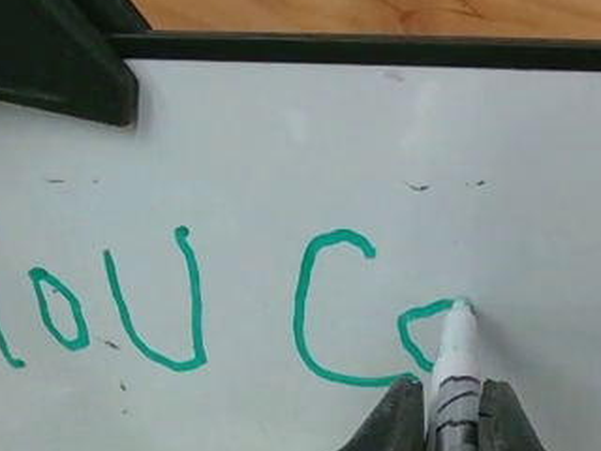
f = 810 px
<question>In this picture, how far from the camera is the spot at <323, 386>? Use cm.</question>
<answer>~21.3 cm</answer>
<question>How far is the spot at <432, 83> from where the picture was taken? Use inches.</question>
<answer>~6.9 in</answer>
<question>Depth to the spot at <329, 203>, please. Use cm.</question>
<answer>~19.2 cm</answer>
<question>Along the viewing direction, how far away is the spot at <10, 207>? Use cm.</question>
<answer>~22.4 cm</answer>
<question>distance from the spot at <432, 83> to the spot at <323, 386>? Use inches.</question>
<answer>~3.3 in</answer>
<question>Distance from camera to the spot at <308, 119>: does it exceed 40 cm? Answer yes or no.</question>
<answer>No</answer>
